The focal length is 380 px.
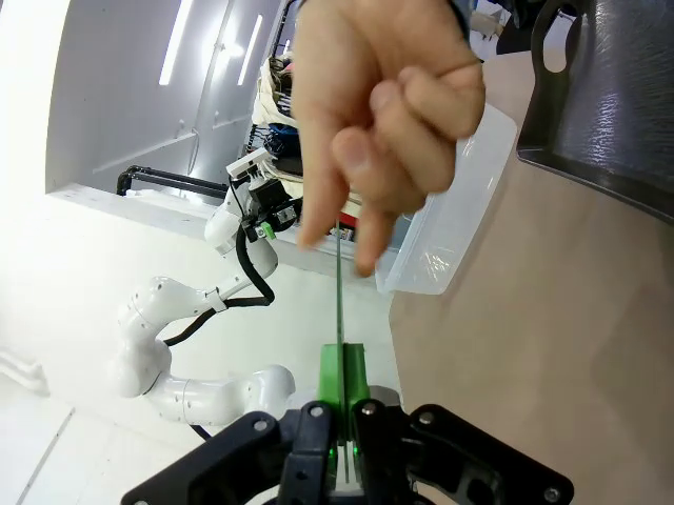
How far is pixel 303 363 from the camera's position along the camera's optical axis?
1991 millimetres

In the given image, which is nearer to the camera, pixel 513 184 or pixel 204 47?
pixel 513 184

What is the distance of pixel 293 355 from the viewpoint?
197.6 centimetres

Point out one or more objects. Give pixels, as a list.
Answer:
- PCB [339,288]

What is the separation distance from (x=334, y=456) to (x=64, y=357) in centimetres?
293.0

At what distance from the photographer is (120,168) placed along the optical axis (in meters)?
2.446

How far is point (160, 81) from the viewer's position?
2.585 m

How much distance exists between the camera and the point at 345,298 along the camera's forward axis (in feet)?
6.036

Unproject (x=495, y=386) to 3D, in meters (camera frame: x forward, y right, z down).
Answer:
(0.375, 0.171, 0.136)

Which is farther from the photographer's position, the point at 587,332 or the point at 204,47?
the point at 204,47

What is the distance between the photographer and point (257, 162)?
63.8 centimetres

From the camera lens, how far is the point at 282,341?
6.383 ft

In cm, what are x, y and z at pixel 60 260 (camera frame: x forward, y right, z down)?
(182.7, -163.0, -0.4)

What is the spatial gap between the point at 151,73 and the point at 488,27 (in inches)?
95.85

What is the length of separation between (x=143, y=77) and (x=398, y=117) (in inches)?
113.64

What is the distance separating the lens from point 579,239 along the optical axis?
30.3 cm

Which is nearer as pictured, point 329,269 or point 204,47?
point 329,269

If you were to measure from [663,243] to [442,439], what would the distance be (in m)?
0.239
